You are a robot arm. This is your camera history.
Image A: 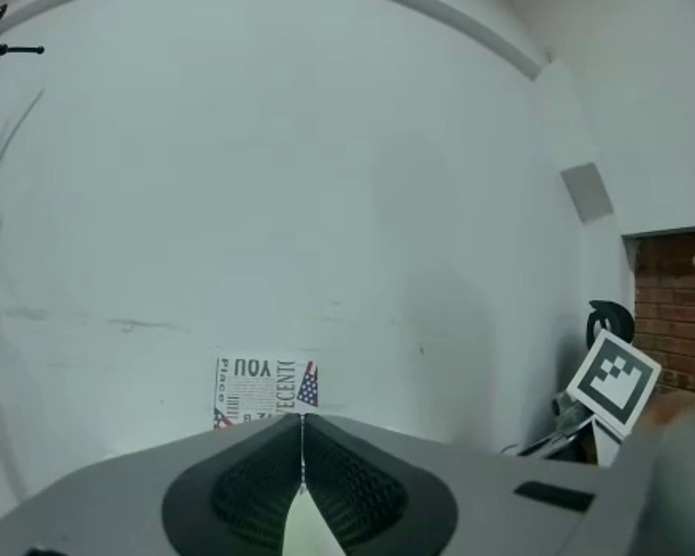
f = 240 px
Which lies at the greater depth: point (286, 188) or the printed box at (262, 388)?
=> That would be point (286, 188).
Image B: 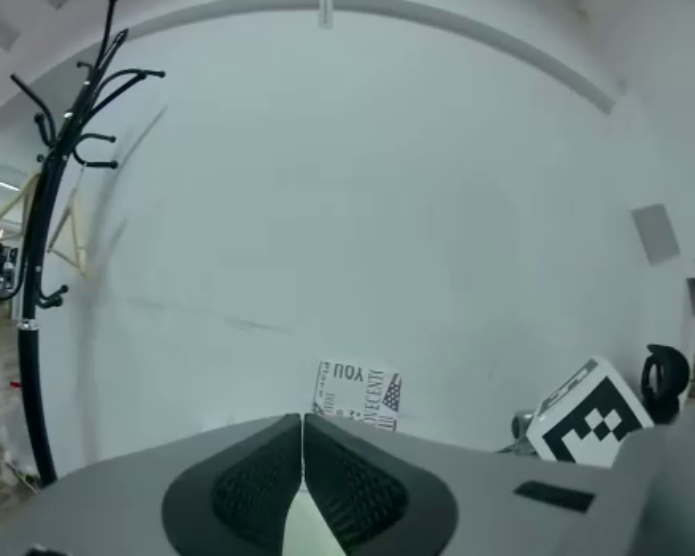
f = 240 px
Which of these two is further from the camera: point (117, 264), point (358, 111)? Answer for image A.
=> That's point (358, 111).
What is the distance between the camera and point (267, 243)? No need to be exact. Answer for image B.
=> Point (267, 243) sits about 509 millimeters away.
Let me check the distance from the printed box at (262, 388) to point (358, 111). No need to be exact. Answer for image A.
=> I get 586 millimeters.
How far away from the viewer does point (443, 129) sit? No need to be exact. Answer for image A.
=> Around 566 millimeters.
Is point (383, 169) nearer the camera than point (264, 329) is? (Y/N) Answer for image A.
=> N
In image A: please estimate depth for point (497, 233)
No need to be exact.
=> I'd say 610 millimeters.
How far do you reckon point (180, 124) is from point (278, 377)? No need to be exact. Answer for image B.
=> Roughly 733 millimeters in a straight line.
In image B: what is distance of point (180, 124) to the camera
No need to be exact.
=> Depth: 512 millimeters.
